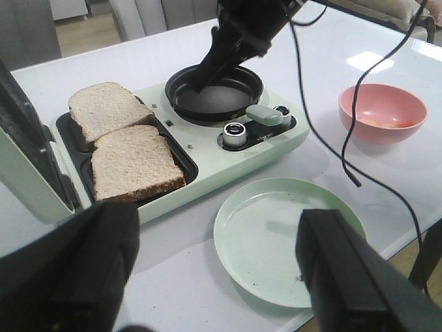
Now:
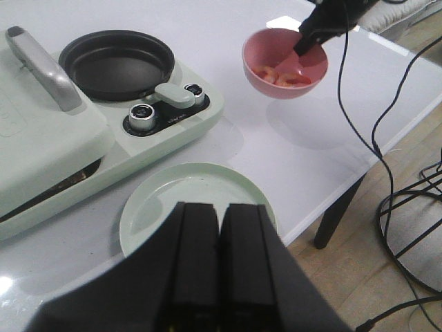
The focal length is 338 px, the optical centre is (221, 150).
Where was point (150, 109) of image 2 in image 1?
[241, 127]
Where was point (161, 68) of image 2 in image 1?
[250, 94]
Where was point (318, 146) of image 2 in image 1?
[411, 168]
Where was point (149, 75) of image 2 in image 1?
[239, 99]
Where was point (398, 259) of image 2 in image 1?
out of view
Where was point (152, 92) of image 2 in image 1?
[243, 113]
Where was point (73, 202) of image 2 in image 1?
[175, 206]
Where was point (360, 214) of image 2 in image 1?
out of view
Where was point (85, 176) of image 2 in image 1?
[185, 183]
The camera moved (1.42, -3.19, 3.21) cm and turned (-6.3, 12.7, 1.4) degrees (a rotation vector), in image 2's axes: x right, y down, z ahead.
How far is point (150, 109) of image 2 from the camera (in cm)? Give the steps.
Match in image 1: (241, 127)
Lens distortion: small
Corrected for the turn = (241, 127) rotated by (6.3, -12.7, -1.4) degrees = (164, 89)
Parallax in y = 89 - 109 = -20 px
Pixels from centre = 89 - 150 = -61 px
Depth = (focal length × move down - pixels from centre × move ahead) / parallax = (338 × (-3.19) - (-61) × 3.21) / (-20) = (-1078.22 - (-195.81)) / (-20) = -882.41 / (-20) = 44.1 cm
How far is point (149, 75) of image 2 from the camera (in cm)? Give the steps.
Match in image 1: (239, 99)
Lens distortion: small
Corrected for the turn = (239, 99) rotated by (6.3, -12.7, -1.4) degrees = (161, 60)
Parallax in y = 60 - 75 = -15 px
Pixels from centre = 60 - 150 = -90 px
Depth = (focal length × move down - pixels from centre × move ahead) / parallax = (338 × (-3.19) - (-90) × 3.21) / (-15) = (-1078.22 - (-288.9)) / (-15) = -789.32 / (-15) = 52.6 cm
